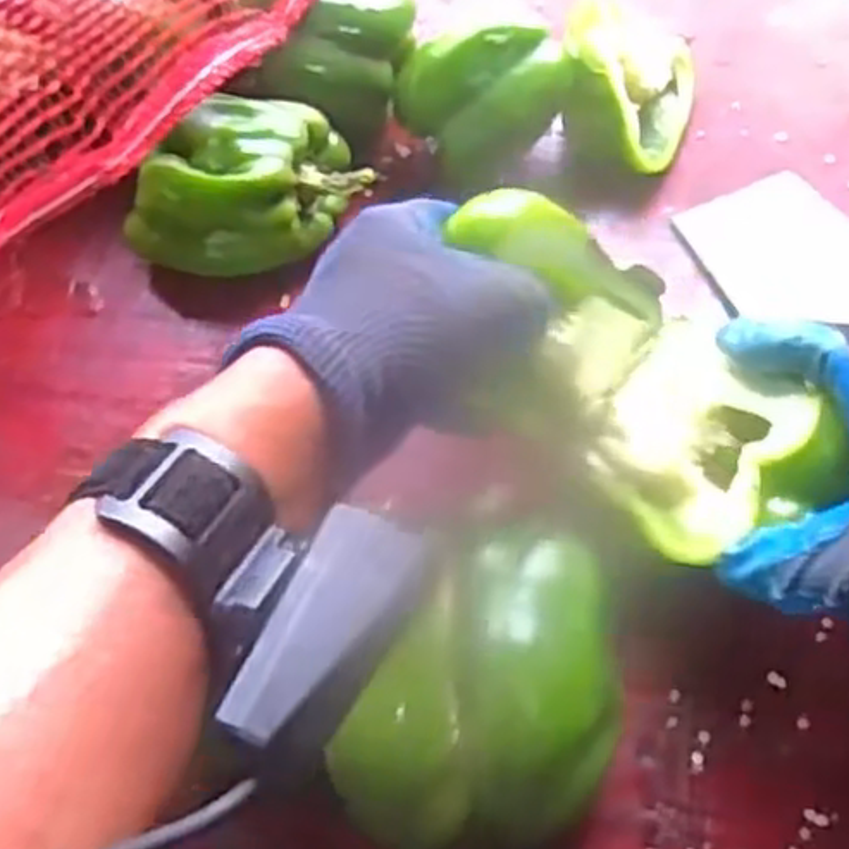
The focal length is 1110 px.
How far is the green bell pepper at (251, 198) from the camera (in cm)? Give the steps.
Endpoints: (135, 185), (373, 185)
Real span ~ 11.9 cm
Span in pixels = 373 - 135 = 238 px
Distance = focal length * real span / span in pixels = 1110 * 11.9 / 238 = 55.5 cm
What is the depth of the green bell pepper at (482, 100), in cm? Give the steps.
Endpoints: (394, 95), (566, 95)
Real span ~ 8.8 cm
Span in pixels = 566 - 394 = 172 px
Distance = focal length * real span / span in pixels = 1110 * 8.8 / 172 = 56.8 cm
